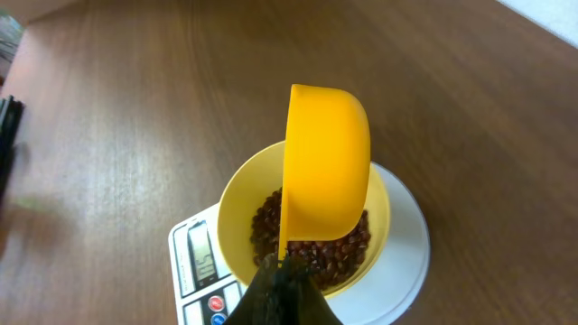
Q1. For the surface at (301, 212) and the surface at (226, 205), which is farther from the camera?
Options: the surface at (301, 212) | the surface at (226, 205)
A1. the surface at (226, 205)

Q2. Tell me if the surface at (139, 156) is farther away than the surface at (52, 61).
Options: No | Yes
A2. No

Q3. What depth does the camera see the surface at (144, 288) at?
Options: 43.4 cm | 28.4 cm
A3. 28.4 cm

Q4. When you look at this photo, can you tell me which of the two, the surface at (74, 65) or the surface at (282, 290), is positioned farther away from the camera that took it?
Options: the surface at (282, 290) | the surface at (74, 65)
A4. the surface at (74, 65)

Q5. Distance, the surface at (52, 61) to the surface at (74, 65)?
Options: 3.7 cm | 7.1 cm | 1.9 cm | 13.6 cm
A5. 7.1 cm

Q6. Could you work out the distance between the surface at (144, 288) and the surface at (226, 205)?
Options: 24.0 cm | 14.5 cm | 39.7 cm | 65.6 cm
A6. 14.5 cm

